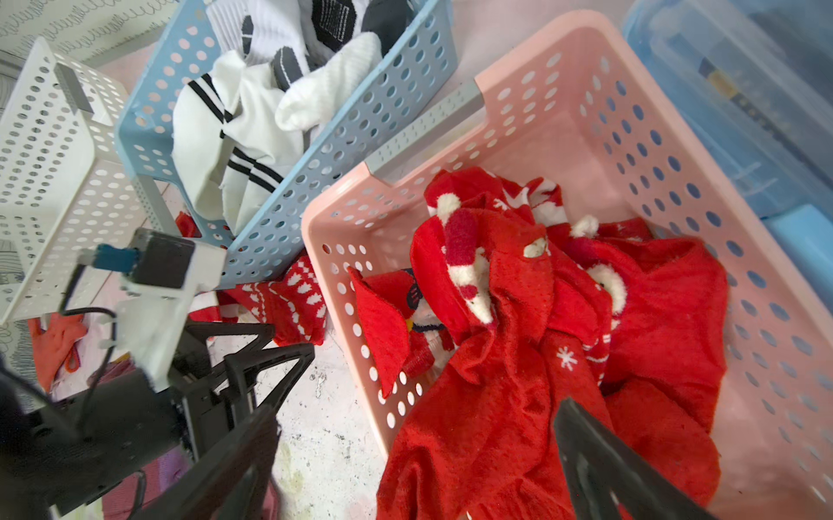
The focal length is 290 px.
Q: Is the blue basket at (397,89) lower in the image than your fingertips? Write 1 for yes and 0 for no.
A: 0
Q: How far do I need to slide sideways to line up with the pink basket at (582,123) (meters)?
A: right: 0.119
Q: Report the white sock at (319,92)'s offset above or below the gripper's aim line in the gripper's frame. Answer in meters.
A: up: 0.091
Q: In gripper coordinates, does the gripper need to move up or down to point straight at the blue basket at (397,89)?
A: up
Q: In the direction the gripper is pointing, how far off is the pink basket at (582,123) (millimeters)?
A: 162
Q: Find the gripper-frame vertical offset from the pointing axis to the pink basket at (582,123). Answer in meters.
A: up: 0.073
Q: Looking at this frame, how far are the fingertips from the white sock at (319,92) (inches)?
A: 7.5
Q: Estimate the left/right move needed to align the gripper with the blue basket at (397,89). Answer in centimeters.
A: left: 1.3
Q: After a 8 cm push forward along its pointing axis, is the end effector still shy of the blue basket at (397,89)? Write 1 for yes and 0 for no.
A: 1
